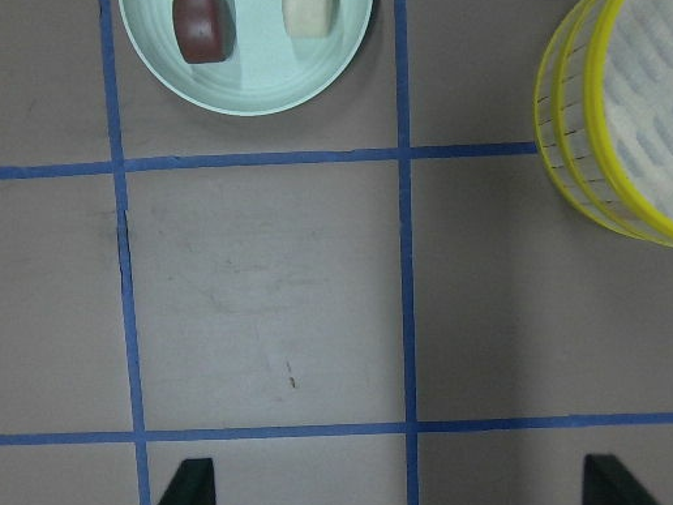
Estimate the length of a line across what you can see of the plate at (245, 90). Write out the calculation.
True size ≈ 18.9 cm
Opposite edges: (125, 27), (367, 27)
Size in the image = 367 - 125 = 242 px
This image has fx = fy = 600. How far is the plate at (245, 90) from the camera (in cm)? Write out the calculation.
Depth = focal length · true size / size in the image = 600 · 18.9 / 242 = 46.9 cm
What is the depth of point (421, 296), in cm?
51.6
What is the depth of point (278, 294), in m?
0.518
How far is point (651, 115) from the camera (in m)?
0.409
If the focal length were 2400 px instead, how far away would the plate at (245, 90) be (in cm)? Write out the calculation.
Depth = focal length · true size / size in the image = 2400 · 18.9 / 242 = 187.4 cm
